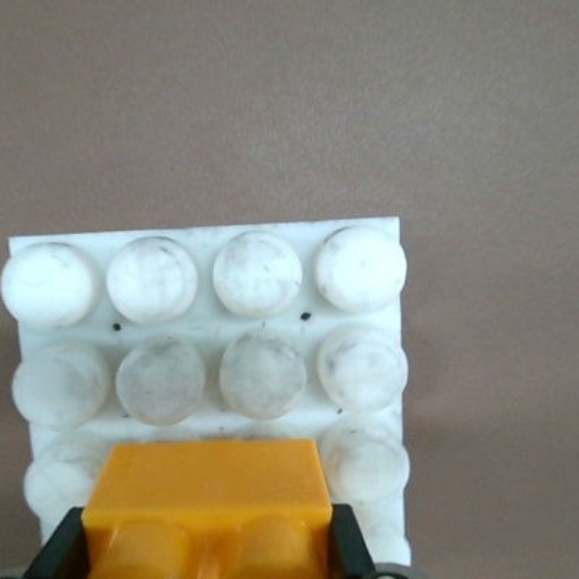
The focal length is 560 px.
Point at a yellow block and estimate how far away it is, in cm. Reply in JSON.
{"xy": [195, 524], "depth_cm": 13.8}
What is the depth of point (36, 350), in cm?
18.6
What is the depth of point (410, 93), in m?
0.18
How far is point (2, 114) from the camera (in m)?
0.18
